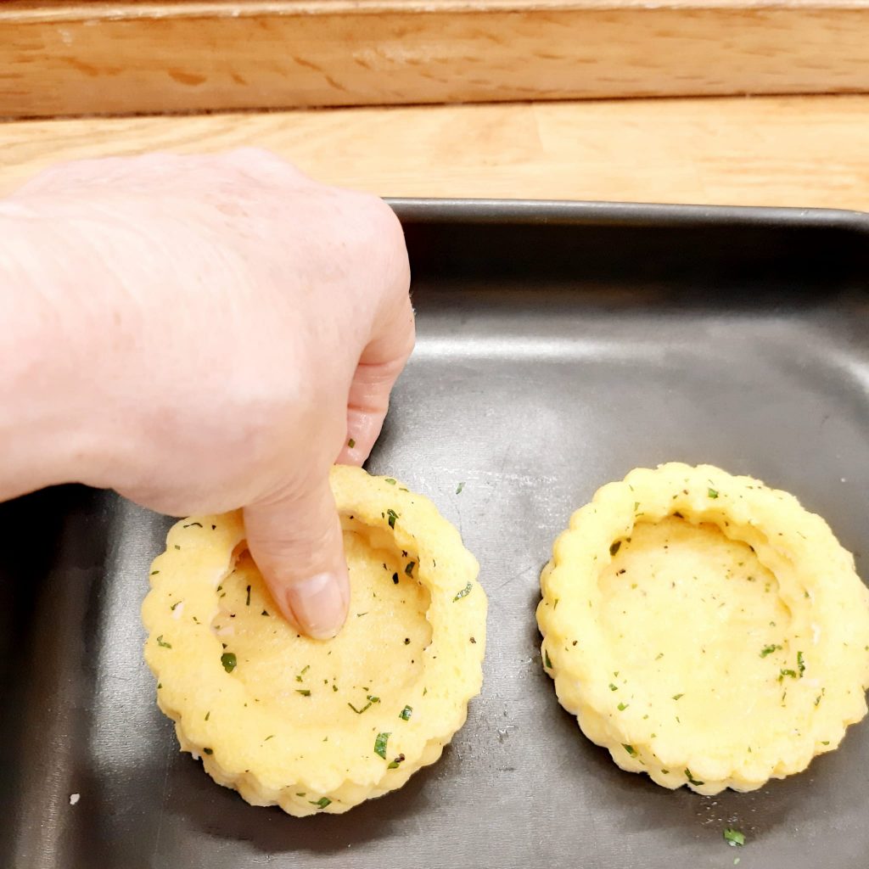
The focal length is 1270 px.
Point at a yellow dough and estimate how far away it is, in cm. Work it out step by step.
Pixel: (306, 683)
Edges: (158, 701), (484, 605)
Size in the image = sqrt((484 - 158)**2 + (701 - 605)**2) = 340 px
Real size ~ 8.0 cm
Distance = focal length * real size / size in the image = 1270 * 8.0 / 340 = 29.9 cm
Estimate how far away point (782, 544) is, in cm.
31.7
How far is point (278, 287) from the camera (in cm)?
24.1
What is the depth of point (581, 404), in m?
0.36
